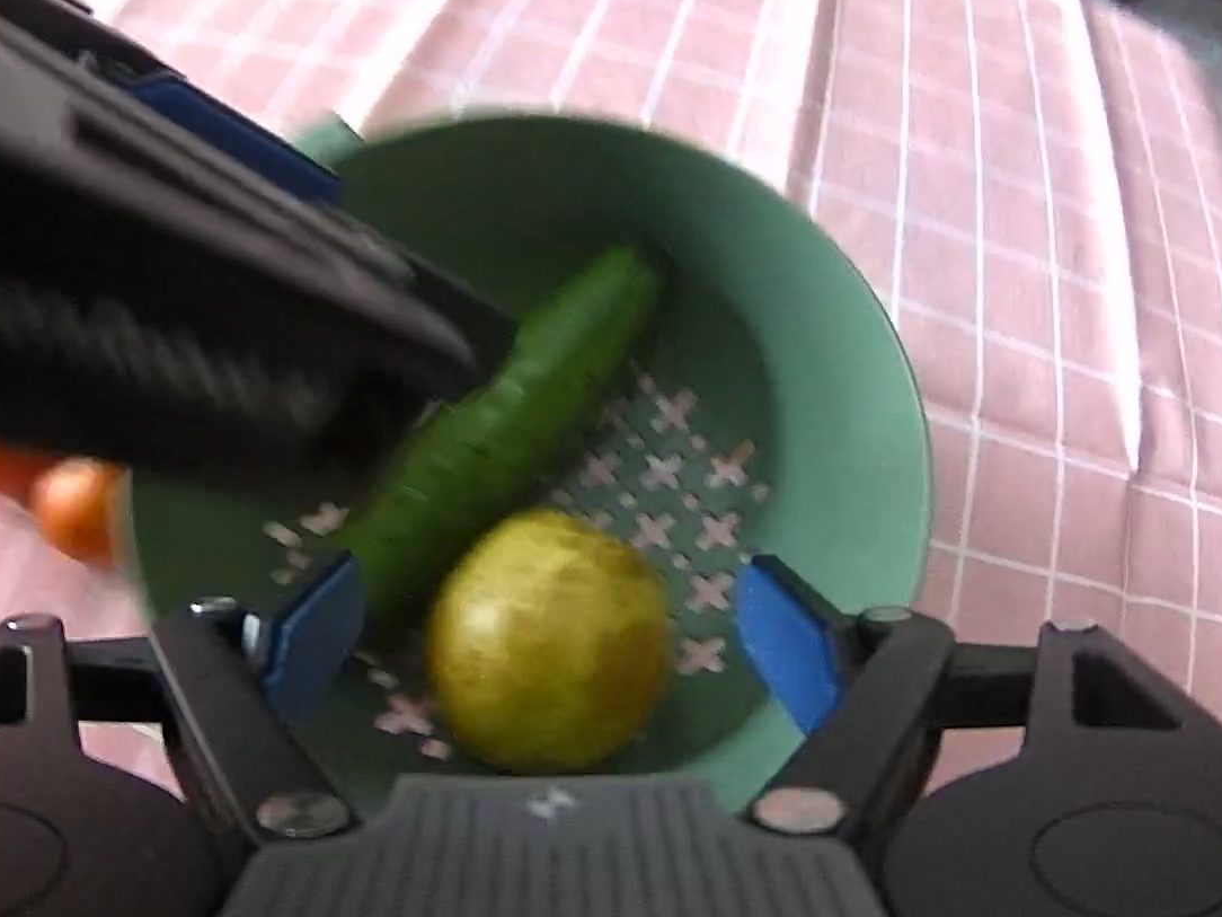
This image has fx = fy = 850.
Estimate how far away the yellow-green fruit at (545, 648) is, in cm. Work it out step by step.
Actual span: about 5.9 cm
Edge pixels: (438, 596), (656, 702)
Span in the image = sqrt((656 - 438)^2 + (702 - 596)^2) = 242 px
Depth = focal length * actual span / span in the image = 850 * 5.9 / 242 = 20.7 cm
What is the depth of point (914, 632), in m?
0.087
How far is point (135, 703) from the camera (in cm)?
7.9
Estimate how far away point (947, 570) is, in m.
0.258
